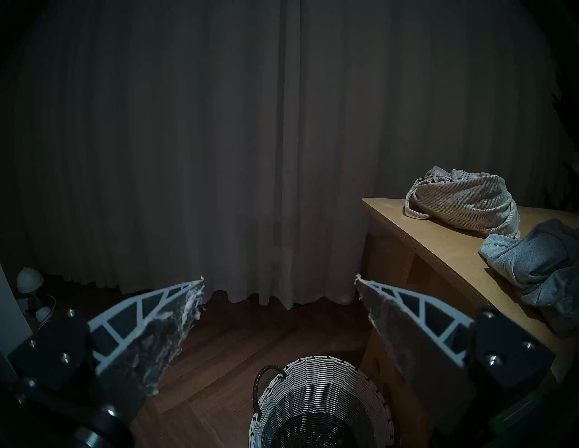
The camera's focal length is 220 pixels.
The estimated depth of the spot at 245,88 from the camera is 0.917 metres.
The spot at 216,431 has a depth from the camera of 0.610 metres.
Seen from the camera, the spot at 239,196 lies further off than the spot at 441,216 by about 0.692 metres.
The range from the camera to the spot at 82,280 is 1.234 metres.
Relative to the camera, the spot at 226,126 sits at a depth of 0.953 metres.
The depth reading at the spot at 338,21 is 0.828 metres.
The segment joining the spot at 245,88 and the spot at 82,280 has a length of 1.563 metres.
